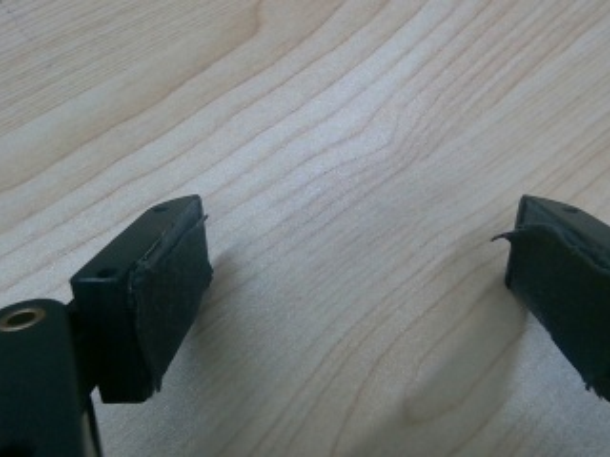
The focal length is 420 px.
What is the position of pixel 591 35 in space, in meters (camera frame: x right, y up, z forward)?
(0.098, 0.066, 0.135)

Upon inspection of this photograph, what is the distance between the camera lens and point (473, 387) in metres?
0.102

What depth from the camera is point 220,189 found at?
0.412ft

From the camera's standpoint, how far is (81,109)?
0.139m

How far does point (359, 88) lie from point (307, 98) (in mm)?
17

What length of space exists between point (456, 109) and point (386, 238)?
49mm

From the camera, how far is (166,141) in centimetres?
13.2

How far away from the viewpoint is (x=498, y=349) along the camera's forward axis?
0.104m

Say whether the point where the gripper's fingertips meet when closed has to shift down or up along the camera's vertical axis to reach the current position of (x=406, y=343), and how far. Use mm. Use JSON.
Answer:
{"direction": "down", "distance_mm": 28}

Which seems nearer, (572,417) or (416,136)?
(572,417)

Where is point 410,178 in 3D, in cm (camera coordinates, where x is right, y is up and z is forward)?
(3.1, 1.5, 11.9)

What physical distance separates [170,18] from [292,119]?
63 mm

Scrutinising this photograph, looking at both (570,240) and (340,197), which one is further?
(340,197)

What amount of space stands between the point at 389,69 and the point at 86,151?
0.329ft

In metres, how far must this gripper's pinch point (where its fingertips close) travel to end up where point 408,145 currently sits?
0.033

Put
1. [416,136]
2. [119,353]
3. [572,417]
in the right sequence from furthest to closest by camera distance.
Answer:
[416,136], [572,417], [119,353]

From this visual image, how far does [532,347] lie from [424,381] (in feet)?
0.098

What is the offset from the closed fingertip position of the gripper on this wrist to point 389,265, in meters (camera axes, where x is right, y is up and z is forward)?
(0.007, -0.008, 0.001)

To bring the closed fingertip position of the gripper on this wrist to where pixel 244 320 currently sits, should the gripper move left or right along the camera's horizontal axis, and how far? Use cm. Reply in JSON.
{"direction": "left", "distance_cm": 3.2}

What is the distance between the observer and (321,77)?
137mm

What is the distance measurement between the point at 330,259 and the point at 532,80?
0.289 ft

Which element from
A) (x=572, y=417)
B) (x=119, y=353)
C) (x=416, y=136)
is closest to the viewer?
(x=119, y=353)

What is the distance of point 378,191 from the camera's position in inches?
4.69

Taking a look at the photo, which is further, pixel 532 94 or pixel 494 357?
pixel 532 94

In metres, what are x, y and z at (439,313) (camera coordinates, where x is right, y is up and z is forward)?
(0.036, -0.023, 0.108)

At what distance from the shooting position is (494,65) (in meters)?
0.132

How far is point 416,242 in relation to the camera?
113mm
